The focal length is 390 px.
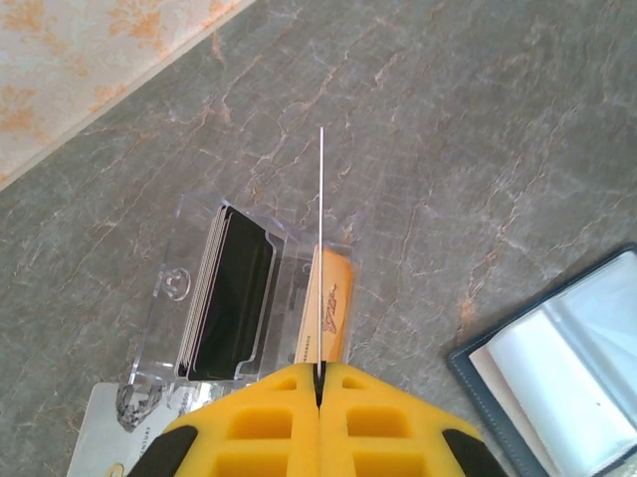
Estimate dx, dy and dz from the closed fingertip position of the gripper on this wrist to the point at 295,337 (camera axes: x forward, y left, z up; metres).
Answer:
(0.190, 0.015, -0.036)

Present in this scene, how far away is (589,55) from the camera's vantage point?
322 mm

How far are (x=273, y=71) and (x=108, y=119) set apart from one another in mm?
160

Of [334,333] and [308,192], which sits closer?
[334,333]

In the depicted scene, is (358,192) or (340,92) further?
(340,92)

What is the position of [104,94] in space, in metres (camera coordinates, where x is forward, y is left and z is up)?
(0.373, 0.201, 0.139)

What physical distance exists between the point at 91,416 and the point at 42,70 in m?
0.294

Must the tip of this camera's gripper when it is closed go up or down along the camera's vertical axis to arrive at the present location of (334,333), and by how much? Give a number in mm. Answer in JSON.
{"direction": "down", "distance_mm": 29}

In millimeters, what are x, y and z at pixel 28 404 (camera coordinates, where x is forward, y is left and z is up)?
(297, 218, -127)

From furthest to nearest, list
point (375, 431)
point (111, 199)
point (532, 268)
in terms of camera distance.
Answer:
point (111, 199), point (532, 268), point (375, 431)

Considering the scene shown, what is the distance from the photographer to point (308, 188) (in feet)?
1.046

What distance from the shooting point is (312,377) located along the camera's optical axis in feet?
0.270

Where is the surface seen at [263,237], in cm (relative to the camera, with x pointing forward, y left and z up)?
(23.4, 3.0, 0.1)

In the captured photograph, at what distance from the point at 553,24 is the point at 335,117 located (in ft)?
0.672

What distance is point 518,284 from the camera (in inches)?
10.95

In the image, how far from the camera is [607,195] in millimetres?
288

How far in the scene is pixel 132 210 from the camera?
13.12 inches

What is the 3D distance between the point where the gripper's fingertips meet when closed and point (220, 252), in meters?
0.127

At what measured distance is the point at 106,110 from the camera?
36.7 centimetres

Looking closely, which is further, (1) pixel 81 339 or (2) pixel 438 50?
(2) pixel 438 50

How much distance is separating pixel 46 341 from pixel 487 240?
352 millimetres

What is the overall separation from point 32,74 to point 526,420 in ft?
1.480

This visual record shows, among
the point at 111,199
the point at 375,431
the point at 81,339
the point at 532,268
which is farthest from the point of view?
the point at 111,199

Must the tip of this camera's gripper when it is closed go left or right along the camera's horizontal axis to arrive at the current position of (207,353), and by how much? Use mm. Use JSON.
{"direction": "left", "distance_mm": 55}

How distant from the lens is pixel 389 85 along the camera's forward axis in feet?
1.104

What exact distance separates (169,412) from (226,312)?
0.058 m

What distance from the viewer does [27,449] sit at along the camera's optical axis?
0.287 metres
